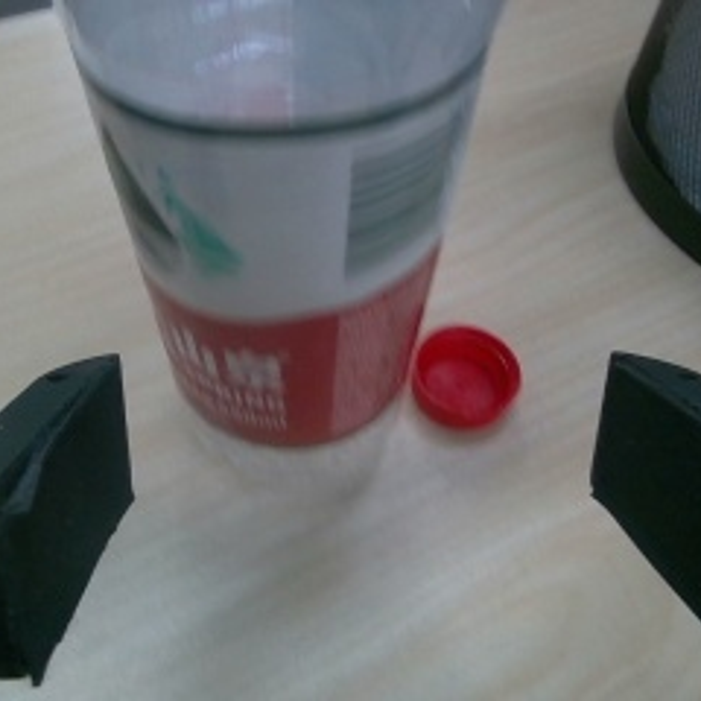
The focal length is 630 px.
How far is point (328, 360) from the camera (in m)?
0.120
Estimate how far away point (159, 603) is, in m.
0.162
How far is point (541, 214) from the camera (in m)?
0.248
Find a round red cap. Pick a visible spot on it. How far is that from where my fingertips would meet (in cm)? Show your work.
Where the fingertips would meet: at (358, 386), depth ≈ 11.2 cm
Round red cap: at (465, 372), depth ≈ 20.1 cm
Ahead = object depth - fingertip depth = 20.1 - 11.2 = 8.9 cm
Right of the fingertips ≈ 4.3 cm
Down from the fingertips ≈ 0.1 cm
Total distance = √(ahead² + right² + down²) = √(8.9² + 4.3² + 0.1²) = 9.9 cm
